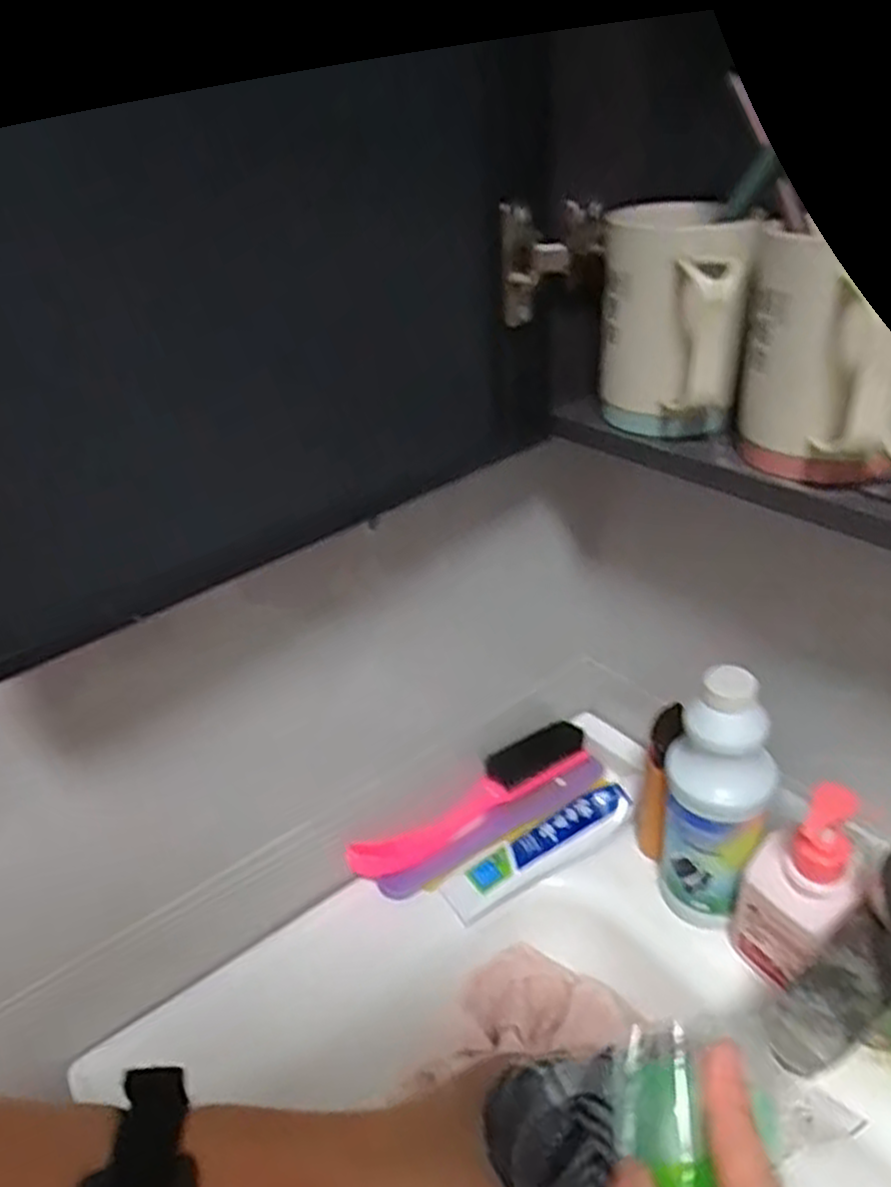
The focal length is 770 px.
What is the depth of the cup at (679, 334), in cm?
39.8
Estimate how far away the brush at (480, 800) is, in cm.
63.1
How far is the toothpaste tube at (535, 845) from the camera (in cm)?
59.0
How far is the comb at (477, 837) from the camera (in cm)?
61.9
